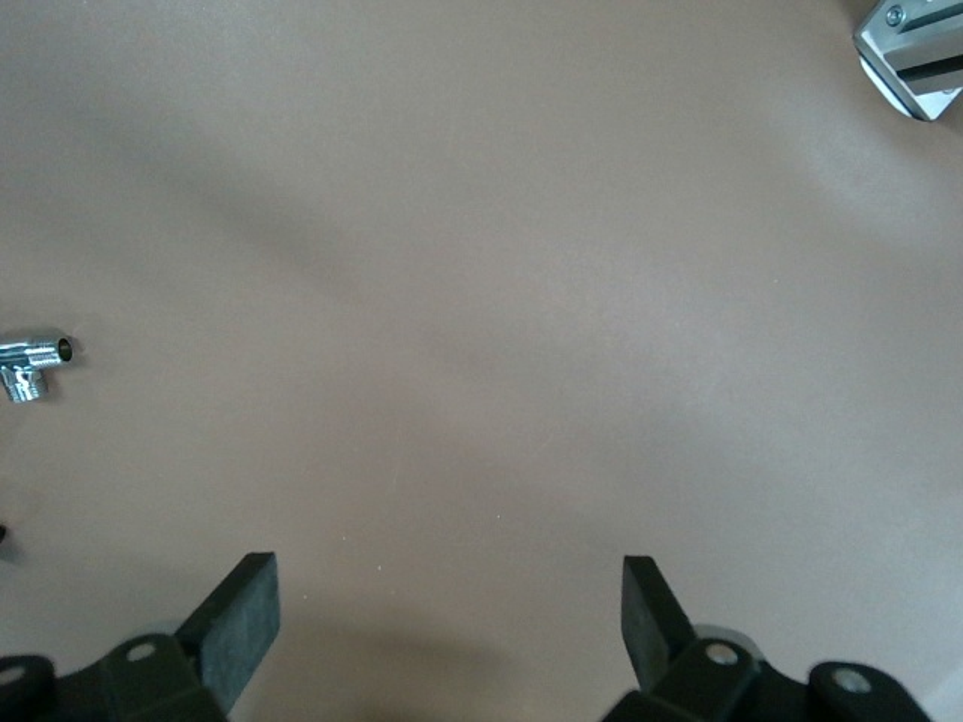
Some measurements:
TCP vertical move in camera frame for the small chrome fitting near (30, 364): up
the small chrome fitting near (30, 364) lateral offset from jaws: left 26 centimetres
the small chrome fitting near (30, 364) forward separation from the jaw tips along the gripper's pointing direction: 18 centimetres
